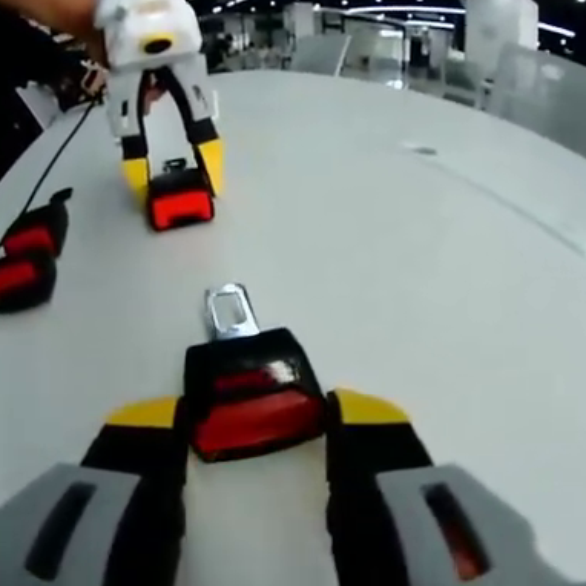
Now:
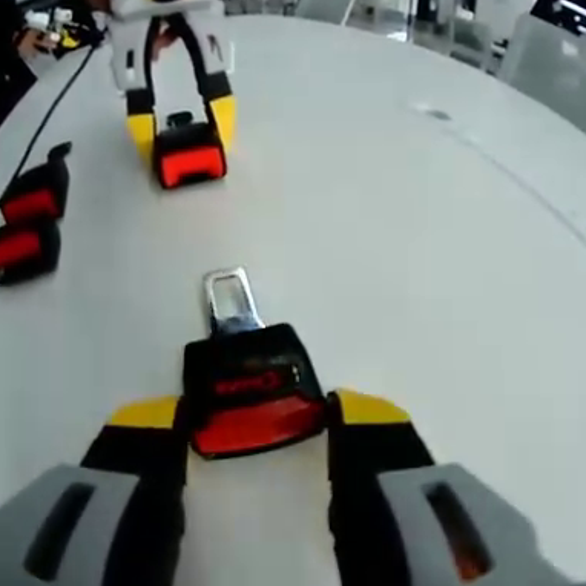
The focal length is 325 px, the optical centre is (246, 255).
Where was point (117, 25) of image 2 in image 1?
[113, 76]
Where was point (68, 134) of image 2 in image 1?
[70, 180]
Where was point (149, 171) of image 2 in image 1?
[144, 214]
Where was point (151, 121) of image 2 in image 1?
[144, 166]
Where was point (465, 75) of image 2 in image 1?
[455, 113]
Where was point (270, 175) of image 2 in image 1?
[260, 215]
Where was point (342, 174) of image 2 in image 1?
[331, 210]
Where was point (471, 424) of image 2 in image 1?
[472, 439]
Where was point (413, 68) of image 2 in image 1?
[403, 110]
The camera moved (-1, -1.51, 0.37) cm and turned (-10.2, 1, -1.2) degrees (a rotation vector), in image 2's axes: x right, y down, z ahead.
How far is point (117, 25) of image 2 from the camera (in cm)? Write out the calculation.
Match in image 1: (113, 76)
Lens distortion: too large to triangulate
Depth ≈ 18.1 cm
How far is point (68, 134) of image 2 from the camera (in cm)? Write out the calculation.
Match in image 1: (70, 180)
Lens distortion: too large to triangulate
Depth ≈ 33.7 cm
